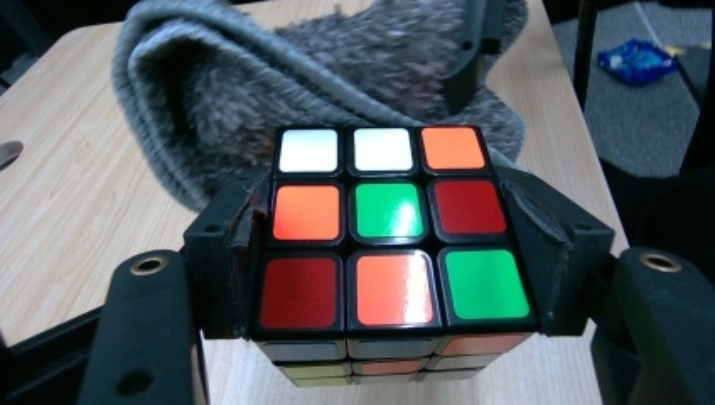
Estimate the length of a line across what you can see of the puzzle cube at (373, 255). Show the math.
Physical size ≈ 5.6 cm
Endpoints: (262, 258), (518, 253)
Apparent size = √((518 - 262)² + (258 - 253)²) = 256 px
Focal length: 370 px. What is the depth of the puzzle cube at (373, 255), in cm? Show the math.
Depth = focal length · physical size / apparent size = 370 · 5.6 / 256 = 8.1 cm
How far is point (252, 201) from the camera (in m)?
0.081
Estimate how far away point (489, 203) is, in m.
0.085
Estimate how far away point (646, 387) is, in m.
0.051
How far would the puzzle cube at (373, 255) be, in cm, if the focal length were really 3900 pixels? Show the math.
Depth = focal length · physical size / apparent size = 3900 · 5.6 / 256 = 85.3 cm
